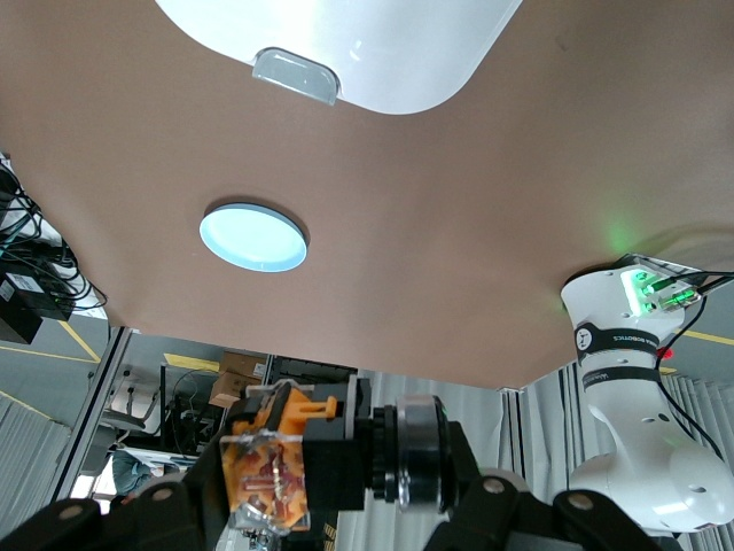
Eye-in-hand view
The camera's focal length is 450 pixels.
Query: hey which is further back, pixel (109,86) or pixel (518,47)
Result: pixel (109,86)
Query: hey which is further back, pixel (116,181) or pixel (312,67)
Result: pixel (116,181)
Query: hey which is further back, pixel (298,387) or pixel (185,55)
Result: pixel (185,55)
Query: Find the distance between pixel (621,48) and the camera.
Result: 0.444 metres
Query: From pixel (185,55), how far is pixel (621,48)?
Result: 0.465 metres
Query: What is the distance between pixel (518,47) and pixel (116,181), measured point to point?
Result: 0.608 metres
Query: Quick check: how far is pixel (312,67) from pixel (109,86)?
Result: 0.361 metres
